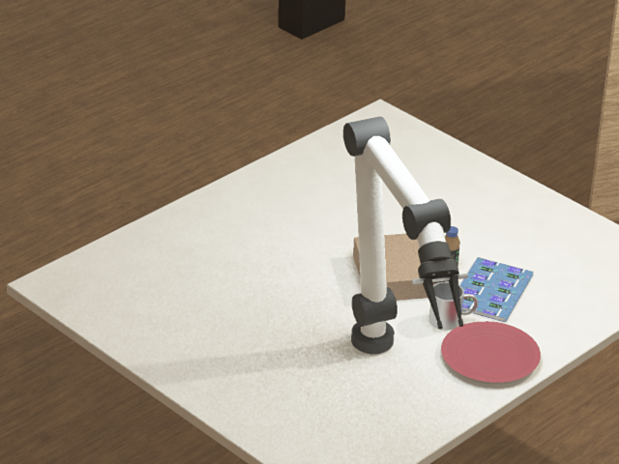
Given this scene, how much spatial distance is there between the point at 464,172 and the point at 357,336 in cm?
81.9

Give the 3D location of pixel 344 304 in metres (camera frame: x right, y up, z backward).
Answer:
(0.084, -0.170, -4.844)

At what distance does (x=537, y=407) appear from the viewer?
5513 millimetres

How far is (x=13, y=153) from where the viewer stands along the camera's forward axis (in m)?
6.481

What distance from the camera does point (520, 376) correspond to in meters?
4.611

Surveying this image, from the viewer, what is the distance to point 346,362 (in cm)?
465.8

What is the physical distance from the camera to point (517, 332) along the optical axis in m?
4.750

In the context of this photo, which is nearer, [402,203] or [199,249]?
[402,203]

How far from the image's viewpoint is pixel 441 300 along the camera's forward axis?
15.505 ft

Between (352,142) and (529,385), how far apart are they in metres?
0.687

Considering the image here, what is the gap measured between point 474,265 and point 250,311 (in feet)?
1.884

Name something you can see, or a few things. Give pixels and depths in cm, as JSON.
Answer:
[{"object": "plate", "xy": [490, 351], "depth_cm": 470.4}]

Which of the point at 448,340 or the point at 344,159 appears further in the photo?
the point at 344,159

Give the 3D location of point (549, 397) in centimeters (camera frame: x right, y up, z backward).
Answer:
(65.1, -45.0, -554.9)

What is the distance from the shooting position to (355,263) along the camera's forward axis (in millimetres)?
4980

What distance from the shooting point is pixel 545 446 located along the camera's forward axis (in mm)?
5381

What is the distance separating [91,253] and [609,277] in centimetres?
126.0

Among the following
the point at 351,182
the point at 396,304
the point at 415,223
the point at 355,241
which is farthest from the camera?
the point at 351,182
